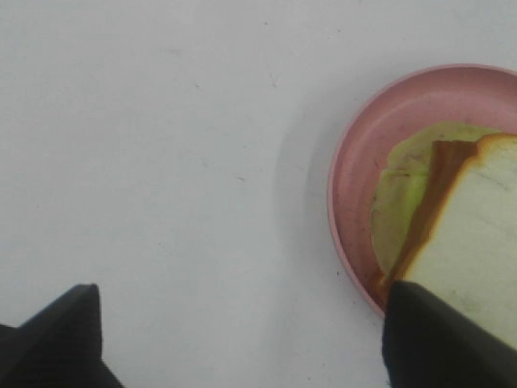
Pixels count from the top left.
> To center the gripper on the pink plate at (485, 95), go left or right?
right
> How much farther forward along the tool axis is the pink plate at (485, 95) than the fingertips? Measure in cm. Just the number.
25.5
